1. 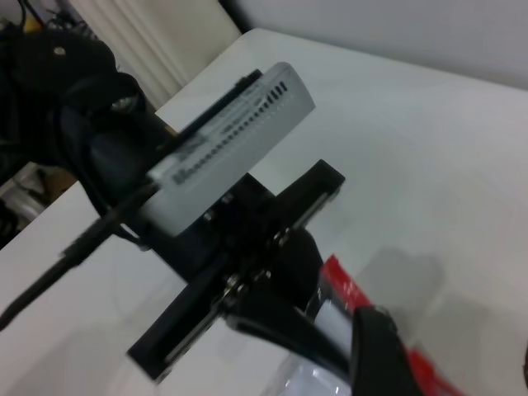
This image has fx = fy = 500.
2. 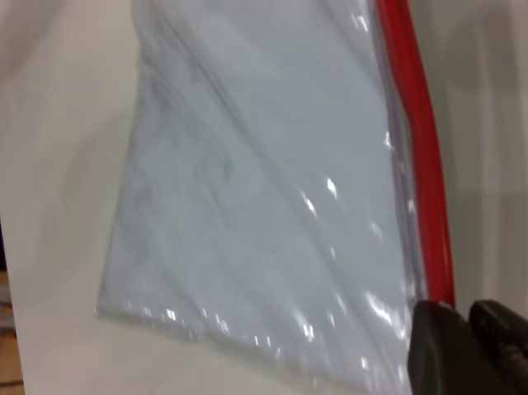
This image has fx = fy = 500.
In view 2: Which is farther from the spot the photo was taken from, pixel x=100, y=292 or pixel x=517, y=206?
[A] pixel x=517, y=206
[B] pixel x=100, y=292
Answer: [B]
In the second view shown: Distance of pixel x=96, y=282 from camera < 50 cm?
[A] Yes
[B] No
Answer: [A]
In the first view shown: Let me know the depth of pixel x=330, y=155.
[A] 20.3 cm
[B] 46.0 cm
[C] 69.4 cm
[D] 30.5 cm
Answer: [B]
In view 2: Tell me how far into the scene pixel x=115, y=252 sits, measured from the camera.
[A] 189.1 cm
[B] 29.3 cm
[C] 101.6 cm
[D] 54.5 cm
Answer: [B]
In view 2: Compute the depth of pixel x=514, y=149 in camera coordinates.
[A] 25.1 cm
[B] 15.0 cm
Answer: [B]
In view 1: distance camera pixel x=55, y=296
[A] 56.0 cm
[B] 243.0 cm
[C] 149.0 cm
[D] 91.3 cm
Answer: [A]
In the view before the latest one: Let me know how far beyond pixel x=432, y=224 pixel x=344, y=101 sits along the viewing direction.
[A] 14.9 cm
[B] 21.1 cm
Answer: [A]
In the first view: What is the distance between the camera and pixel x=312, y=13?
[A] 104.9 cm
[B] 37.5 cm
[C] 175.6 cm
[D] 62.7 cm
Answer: [D]
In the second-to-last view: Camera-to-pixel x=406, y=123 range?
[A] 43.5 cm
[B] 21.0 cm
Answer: [A]
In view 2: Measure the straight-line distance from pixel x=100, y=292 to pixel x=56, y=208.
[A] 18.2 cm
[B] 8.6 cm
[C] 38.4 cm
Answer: [B]
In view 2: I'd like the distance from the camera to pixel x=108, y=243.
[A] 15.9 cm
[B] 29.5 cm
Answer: [B]
